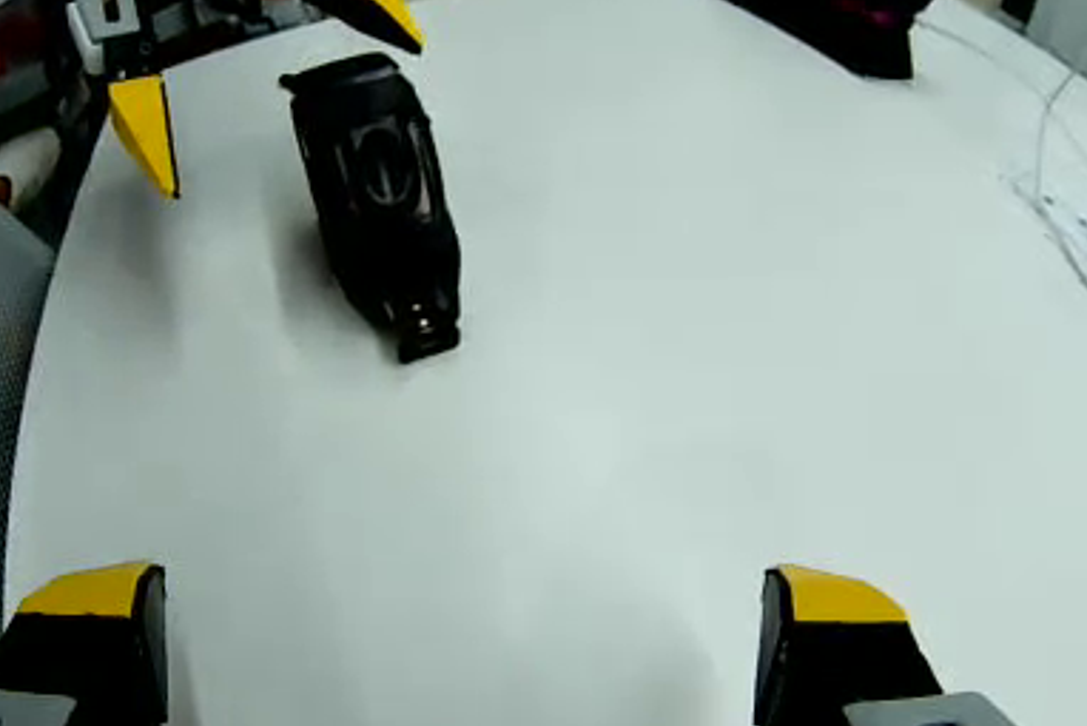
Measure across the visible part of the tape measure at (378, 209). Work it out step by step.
Physical size ≈ 4.6 cm
Edges: (320, 225), (441, 193)
Size in pixels = sqrt((441 - 320)^2 + (225 - 193)^2) = 125 px
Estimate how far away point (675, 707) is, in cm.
12.2
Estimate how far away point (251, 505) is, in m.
0.175
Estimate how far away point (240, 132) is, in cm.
35.7
